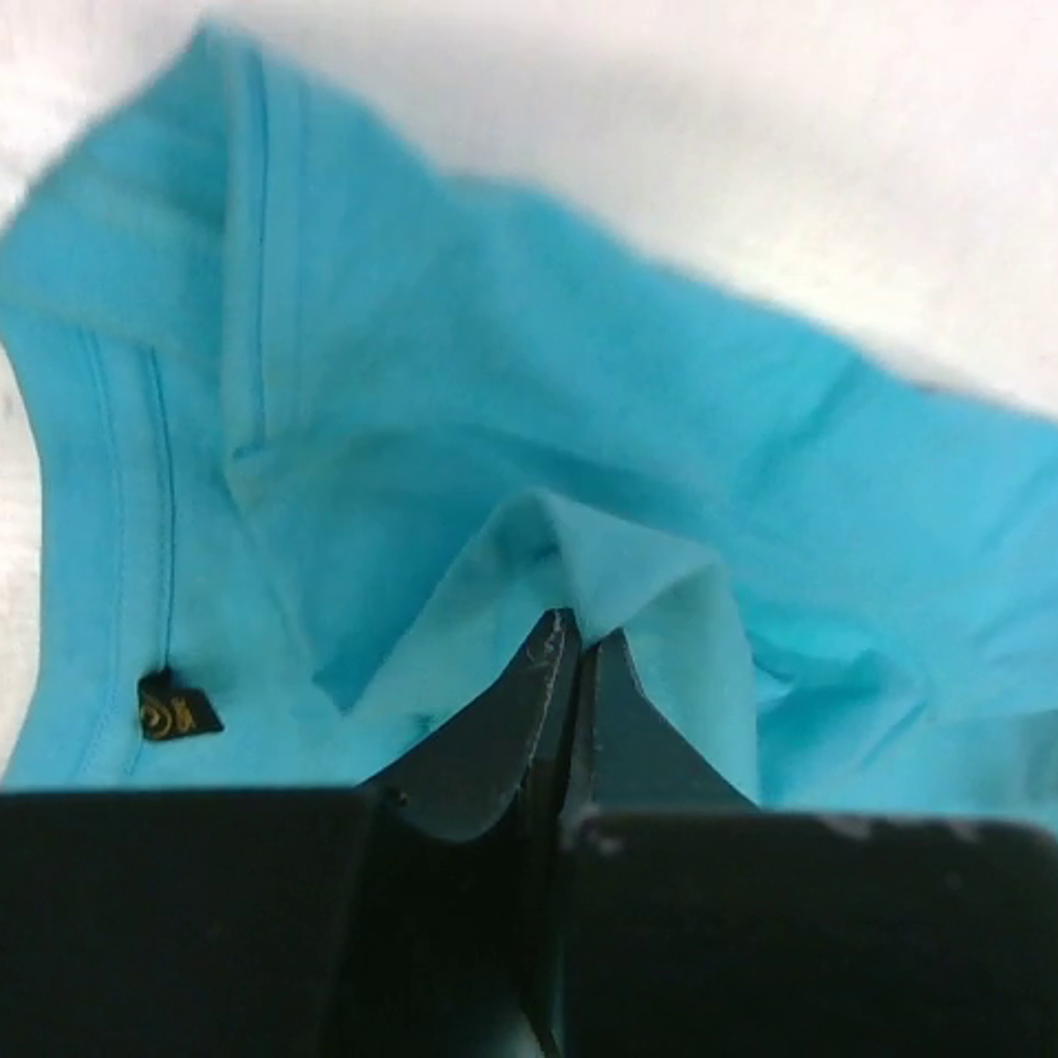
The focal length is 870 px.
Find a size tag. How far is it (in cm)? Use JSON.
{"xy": [170, 710], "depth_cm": 17.9}
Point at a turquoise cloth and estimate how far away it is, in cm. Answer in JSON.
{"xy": [366, 413], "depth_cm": 17.4}
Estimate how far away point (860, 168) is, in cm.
19.8
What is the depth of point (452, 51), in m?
0.160
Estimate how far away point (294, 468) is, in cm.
17.3
